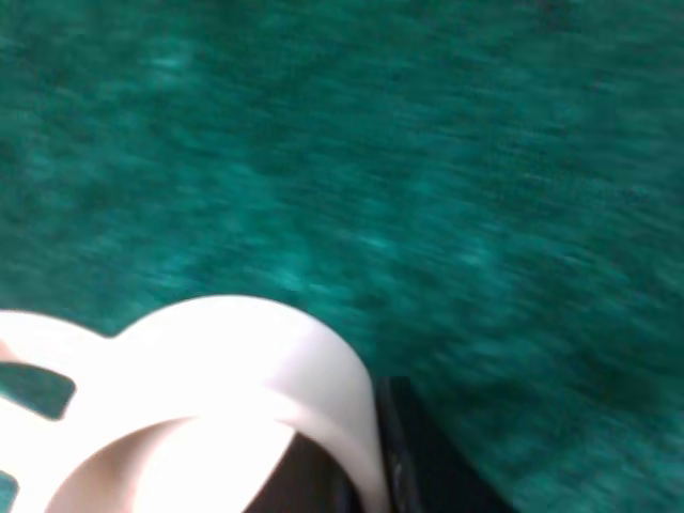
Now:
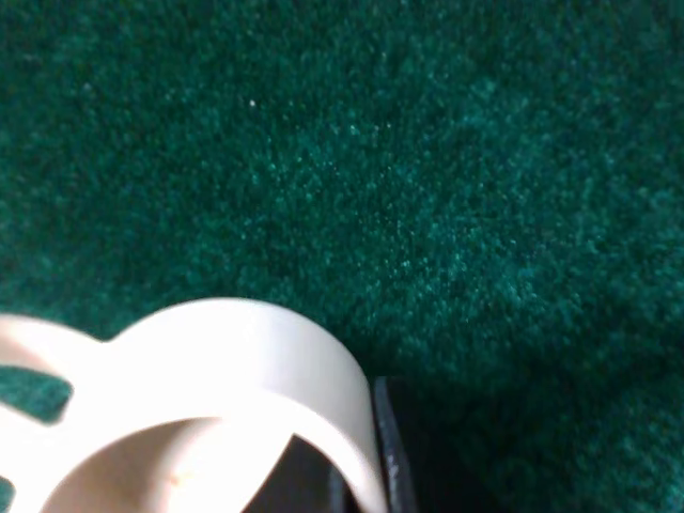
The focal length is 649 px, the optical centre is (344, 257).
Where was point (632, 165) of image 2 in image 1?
out of view
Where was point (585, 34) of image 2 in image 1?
out of view
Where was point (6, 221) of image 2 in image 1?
out of view
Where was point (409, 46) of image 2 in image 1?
out of view
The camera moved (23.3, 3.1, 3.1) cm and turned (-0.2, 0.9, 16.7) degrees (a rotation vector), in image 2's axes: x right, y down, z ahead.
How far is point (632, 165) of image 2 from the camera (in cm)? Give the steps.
In image 1: out of view, so can't triangulate
Depth by eye ≈ 17.8 cm
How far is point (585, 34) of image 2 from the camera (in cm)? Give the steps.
In image 1: out of view, so can't triangulate
Depth by eye ≈ 16.8 cm
